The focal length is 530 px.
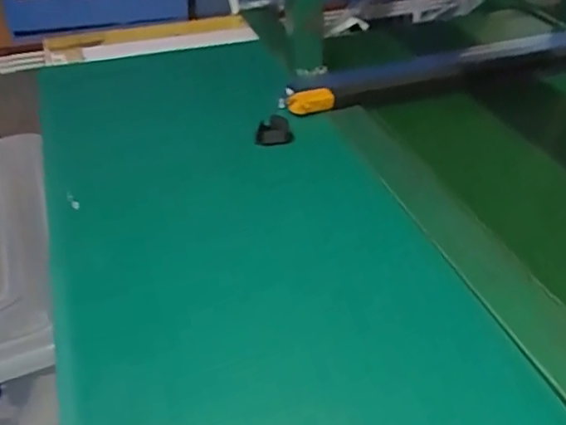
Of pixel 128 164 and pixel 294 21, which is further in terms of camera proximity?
pixel 128 164

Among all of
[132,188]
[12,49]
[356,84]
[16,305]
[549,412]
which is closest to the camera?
[549,412]

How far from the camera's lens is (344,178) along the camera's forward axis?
0.74m

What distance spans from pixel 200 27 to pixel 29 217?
523mm

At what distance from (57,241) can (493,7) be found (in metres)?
1.02

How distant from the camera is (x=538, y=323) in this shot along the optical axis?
404mm

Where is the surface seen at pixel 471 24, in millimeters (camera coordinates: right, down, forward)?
(334, -332, 939)

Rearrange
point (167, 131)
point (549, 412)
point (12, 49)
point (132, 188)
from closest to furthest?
point (549, 412), point (12, 49), point (167, 131), point (132, 188)

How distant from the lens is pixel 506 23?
3.166 feet

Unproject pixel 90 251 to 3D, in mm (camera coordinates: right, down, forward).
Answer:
(-431, 89, 1193)

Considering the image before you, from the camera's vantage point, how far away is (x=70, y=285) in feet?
4.08

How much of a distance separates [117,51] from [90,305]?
2.427ft

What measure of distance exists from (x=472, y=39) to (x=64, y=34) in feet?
2.24

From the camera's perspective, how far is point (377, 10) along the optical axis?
971mm

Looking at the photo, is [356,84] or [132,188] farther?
[132,188]

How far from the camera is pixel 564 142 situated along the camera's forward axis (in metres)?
0.79

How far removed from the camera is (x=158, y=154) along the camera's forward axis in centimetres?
99.0

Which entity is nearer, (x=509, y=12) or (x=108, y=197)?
(x=509, y=12)

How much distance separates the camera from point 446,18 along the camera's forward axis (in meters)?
0.94

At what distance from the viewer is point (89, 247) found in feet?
3.93

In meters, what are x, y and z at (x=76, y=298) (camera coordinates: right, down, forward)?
(-0.489, 0.204, 1.260)

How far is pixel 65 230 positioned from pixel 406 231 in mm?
761

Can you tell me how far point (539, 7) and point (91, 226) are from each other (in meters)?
0.95
